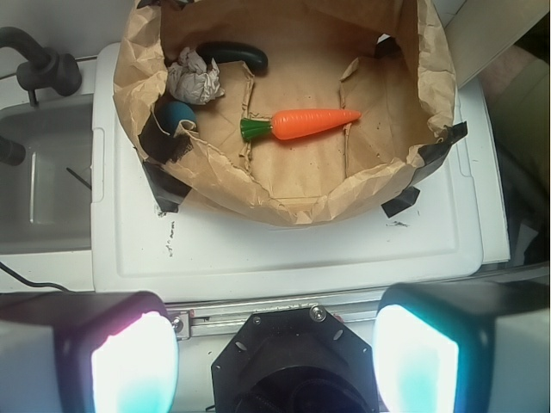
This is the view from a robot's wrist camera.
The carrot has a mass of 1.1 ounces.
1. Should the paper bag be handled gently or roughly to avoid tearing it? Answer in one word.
Gently
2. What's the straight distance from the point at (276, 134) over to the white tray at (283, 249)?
Approx. 11.9 cm
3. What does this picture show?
A robot gripper faces an open brown paper bag holding a carrot, a dark elongated object, crumpled paper and a blue item, beside a grey sink.
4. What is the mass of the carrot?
1.1 ounces
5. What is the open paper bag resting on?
It is resting on a white plastic surface next to a grey sink.
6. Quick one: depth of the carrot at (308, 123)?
Approx. 28.7 cm
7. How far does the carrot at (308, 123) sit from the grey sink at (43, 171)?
Approx. 30.9 cm
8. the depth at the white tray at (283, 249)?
Approx. 29.6 cm
